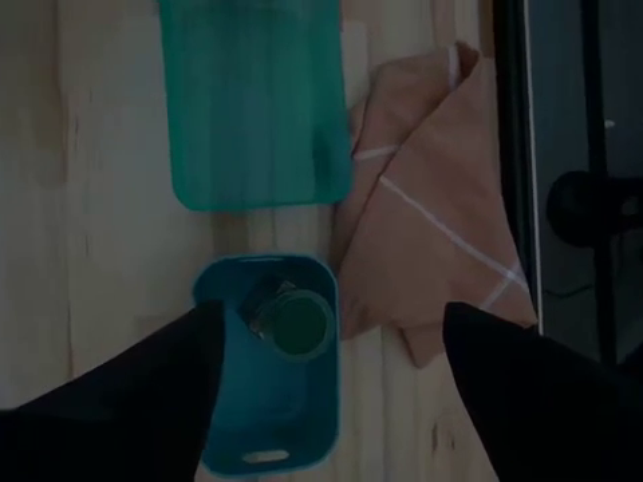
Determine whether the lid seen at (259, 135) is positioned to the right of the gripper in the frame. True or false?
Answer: false
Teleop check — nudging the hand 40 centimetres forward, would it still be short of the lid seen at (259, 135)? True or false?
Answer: false
